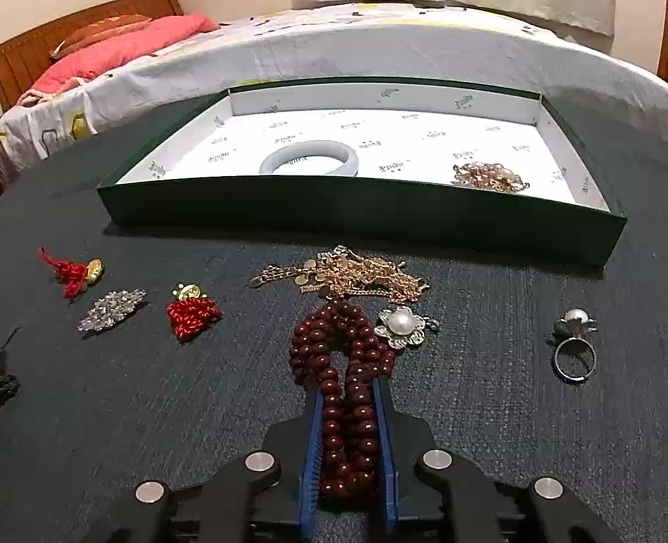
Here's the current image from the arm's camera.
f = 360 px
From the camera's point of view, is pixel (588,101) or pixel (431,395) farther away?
Pixel (588,101).
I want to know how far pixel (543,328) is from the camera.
13.8cm.
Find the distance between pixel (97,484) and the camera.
10.5cm.
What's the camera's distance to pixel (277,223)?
20.0cm.
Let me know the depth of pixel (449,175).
23.2cm.
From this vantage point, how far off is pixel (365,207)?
17.7cm.
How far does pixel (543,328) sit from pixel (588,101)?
52.5cm.
